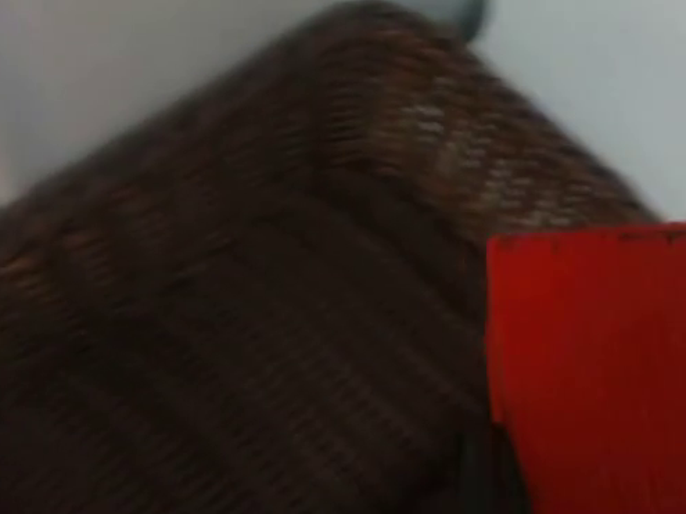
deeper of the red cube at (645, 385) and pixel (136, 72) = pixel (136, 72)
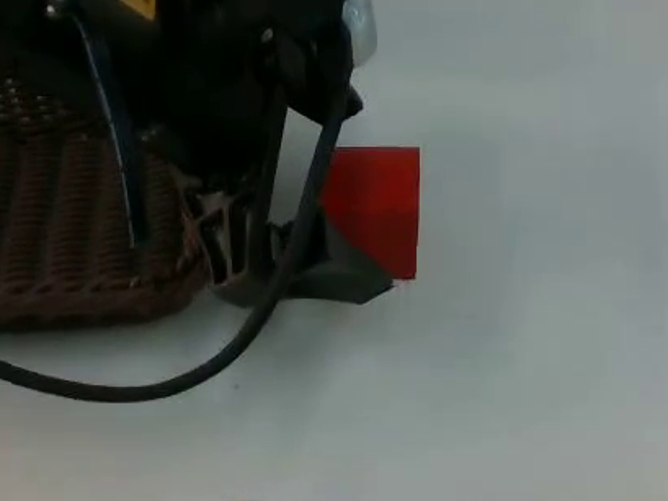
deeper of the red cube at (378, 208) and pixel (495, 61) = pixel (495, 61)
